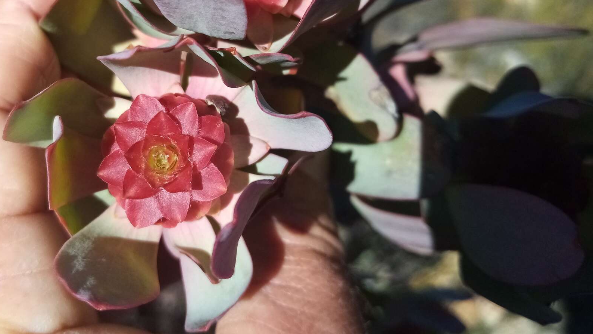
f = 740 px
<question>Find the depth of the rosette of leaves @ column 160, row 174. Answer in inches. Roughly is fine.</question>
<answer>8 inches.</answer>
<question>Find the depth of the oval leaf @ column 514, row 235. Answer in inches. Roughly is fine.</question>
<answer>10 inches.</answer>
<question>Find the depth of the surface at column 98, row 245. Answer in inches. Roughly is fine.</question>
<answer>9 inches.</answer>
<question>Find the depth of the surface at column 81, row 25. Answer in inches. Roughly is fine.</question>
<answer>9 inches.</answer>
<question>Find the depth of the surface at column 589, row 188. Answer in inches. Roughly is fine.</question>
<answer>10 inches.</answer>
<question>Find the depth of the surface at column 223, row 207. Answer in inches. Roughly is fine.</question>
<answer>9 inches.</answer>
